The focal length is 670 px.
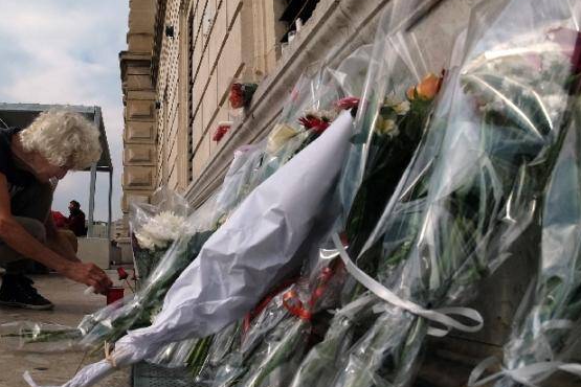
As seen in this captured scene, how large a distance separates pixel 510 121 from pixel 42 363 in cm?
199

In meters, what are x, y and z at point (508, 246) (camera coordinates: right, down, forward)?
(0.42, 0.10, 1.27)

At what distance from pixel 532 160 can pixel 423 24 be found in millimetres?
1270

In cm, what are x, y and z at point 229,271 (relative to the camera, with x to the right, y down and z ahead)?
(-15, 19, 171)

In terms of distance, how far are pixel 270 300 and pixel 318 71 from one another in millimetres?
1281

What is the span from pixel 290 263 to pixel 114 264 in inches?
429

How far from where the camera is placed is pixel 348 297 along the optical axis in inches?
64.3

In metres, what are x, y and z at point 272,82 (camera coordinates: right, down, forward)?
(-0.12, -0.76, 4.54)

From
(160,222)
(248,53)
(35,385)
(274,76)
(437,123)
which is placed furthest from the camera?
(248,53)

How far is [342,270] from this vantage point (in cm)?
171

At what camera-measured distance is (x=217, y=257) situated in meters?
1.70

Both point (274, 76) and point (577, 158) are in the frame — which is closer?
point (577, 158)

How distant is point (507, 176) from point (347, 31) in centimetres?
204

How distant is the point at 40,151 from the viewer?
3788 millimetres

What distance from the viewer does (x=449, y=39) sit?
2.16 metres

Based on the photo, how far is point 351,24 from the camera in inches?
122

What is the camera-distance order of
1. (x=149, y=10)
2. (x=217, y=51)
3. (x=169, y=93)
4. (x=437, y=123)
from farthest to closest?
(x=149, y=10), (x=169, y=93), (x=217, y=51), (x=437, y=123)

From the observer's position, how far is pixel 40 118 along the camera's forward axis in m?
3.80

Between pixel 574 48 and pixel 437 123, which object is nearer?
pixel 574 48

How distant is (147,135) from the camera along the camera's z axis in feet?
93.1

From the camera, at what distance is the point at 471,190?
1276 mm

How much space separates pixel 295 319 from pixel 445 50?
1.03 metres

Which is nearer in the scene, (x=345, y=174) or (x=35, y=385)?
(x=345, y=174)
